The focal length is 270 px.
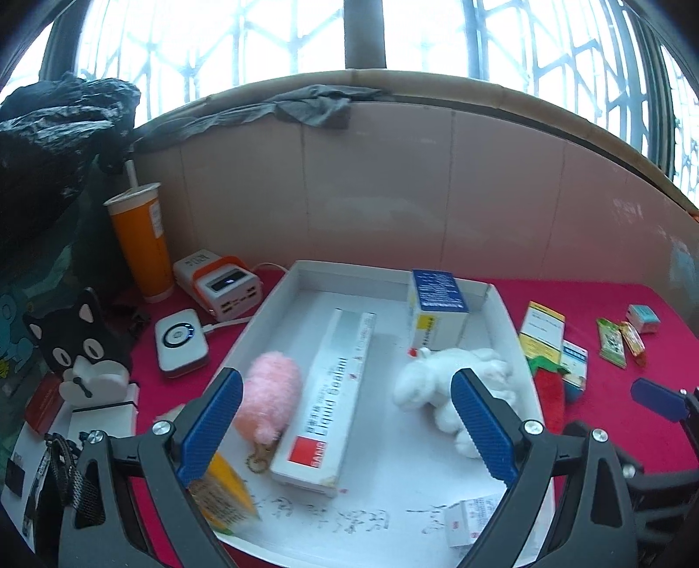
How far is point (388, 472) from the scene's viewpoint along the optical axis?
0.538 feet

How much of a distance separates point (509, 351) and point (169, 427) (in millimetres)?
273

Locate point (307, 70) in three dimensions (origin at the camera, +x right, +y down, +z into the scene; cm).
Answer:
(-8.4, -46.7, 41.3)

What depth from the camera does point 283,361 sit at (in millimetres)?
189

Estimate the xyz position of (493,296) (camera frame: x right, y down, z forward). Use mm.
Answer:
(177, 3, 291)

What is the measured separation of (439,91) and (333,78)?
147 millimetres

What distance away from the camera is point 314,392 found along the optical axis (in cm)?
19.2

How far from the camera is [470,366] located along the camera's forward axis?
7.23 inches

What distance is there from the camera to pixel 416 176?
1.070ft

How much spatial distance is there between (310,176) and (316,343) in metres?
0.218

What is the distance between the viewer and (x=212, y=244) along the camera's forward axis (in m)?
0.397

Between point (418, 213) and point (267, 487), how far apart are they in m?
0.360

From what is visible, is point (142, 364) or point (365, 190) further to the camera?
point (365, 190)

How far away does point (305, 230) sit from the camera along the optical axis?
37.8cm

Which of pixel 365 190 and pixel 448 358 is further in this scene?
pixel 365 190

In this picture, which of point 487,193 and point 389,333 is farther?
point 487,193

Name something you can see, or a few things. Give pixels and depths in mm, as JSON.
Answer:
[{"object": "long sealant box", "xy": [332, 393], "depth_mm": 192}, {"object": "pink plush", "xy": [269, 402], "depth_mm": 155}, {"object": "blue-topped box", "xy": [437, 306], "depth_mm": 245}]

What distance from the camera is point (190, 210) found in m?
0.365
